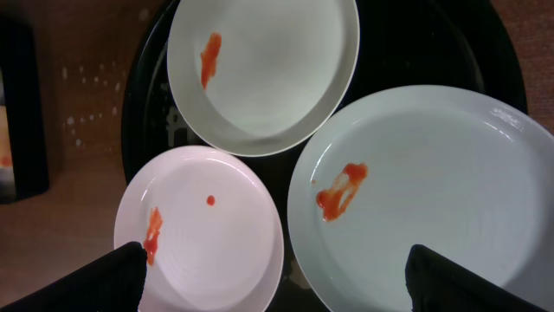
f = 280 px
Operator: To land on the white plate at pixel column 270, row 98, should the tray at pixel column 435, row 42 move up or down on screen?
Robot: Down
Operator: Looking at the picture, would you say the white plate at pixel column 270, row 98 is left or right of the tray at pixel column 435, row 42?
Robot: Left
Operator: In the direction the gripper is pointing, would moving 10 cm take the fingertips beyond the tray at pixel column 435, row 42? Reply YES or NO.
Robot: NO
